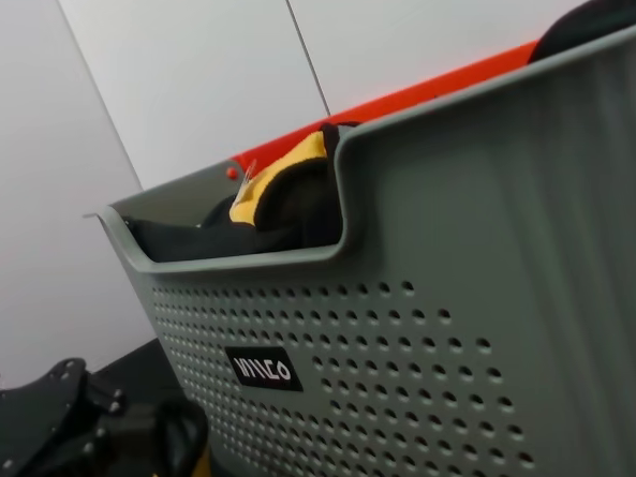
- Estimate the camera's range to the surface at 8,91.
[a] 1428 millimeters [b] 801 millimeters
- [b] 801 millimeters
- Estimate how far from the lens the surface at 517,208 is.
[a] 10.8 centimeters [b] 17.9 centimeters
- [b] 17.9 centimeters
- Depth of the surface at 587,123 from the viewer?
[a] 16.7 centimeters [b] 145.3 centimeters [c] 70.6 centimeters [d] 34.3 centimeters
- [a] 16.7 centimeters
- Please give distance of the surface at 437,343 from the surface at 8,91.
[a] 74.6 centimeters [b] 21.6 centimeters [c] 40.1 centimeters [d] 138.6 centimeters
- [a] 74.6 centimeters
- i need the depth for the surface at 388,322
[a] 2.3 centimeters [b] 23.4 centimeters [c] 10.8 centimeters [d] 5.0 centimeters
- [b] 23.4 centimeters
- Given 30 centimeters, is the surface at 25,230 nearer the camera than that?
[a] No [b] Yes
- [a] No
